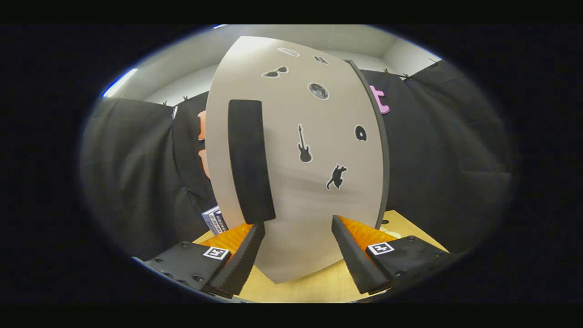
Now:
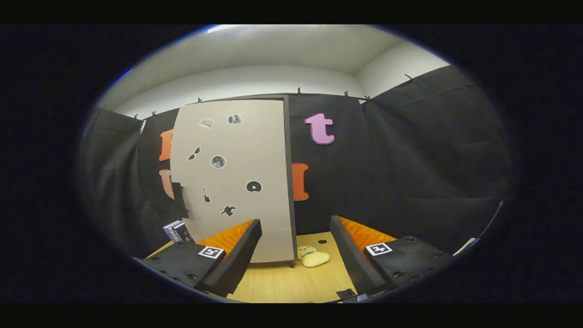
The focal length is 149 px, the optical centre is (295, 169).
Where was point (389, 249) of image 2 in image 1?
on the gripper
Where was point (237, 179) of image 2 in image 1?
[345, 120]
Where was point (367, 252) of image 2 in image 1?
on the gripper
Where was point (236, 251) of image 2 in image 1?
on the gripper
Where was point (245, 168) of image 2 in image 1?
[349, 106]
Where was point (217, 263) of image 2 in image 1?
on the gripper
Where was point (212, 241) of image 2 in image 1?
on the gripper
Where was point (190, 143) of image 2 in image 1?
[251, 75]
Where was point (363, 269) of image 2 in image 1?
on the gripper
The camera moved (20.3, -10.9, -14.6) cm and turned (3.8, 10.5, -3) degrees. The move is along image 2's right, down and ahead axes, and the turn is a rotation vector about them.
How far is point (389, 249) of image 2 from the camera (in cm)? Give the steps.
Match in image 1: it moves with the camera, so can't triangulate
Depth ≈ 6.7 cm
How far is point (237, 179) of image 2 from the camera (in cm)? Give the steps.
Match in image 1: (345, 120)
Lens distortion: too large to triangulate
Depth ≈ 40.2 cm
